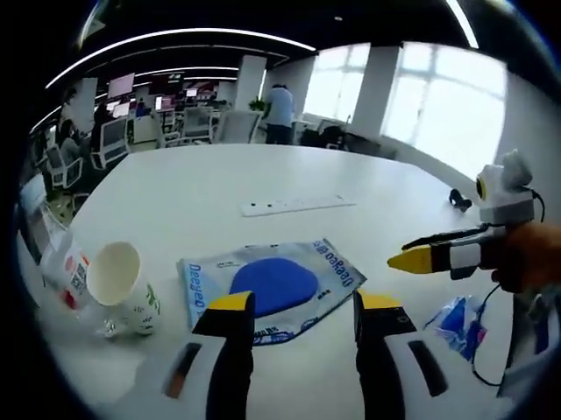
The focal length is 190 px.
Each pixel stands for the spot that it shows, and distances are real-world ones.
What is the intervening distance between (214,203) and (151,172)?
29.9 cm

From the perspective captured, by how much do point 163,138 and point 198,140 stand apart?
67.3 cm

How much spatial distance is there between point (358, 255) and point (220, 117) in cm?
149.2

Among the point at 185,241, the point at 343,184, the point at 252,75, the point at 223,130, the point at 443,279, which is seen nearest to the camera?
the point at 185,241

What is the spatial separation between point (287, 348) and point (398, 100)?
3092mm

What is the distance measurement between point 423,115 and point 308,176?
2437mm

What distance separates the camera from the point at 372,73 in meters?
2.250

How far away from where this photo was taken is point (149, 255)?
0.203m

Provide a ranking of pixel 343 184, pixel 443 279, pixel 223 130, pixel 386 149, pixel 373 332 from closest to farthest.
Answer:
pixel 373 332 → pixel 443 279 → pixel 343 184 → pixel 223 130 → pixel 386 149

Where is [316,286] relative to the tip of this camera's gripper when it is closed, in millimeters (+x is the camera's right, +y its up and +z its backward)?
(26, -38, -95)

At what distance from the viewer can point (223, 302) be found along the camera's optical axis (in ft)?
0.302

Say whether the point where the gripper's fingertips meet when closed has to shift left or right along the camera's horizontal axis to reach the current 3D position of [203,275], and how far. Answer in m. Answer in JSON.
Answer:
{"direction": "left", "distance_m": 0.111}

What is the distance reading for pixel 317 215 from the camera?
1.270ft

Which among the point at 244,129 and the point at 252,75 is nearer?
the point at 244,129

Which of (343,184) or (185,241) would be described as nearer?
(185,241)

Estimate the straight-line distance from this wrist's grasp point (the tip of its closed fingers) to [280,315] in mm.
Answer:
86

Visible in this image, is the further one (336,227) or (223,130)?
(223,130)

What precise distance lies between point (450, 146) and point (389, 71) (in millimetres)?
1515

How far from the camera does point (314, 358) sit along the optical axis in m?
0.148

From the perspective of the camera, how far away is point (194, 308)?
0.152 m

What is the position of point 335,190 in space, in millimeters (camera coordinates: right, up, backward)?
(108, 73, -524)

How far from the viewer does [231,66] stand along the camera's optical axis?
417.1cm

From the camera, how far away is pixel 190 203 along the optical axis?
13.16 inches

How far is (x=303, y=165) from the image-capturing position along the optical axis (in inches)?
26.25

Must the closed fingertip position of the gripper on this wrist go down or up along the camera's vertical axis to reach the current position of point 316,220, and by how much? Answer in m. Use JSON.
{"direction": "up", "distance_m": 0.041}

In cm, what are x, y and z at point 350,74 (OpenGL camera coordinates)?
(101.1, 272.6, -272.2)

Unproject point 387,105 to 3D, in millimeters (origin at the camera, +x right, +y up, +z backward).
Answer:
(1362, 1685, -2233)
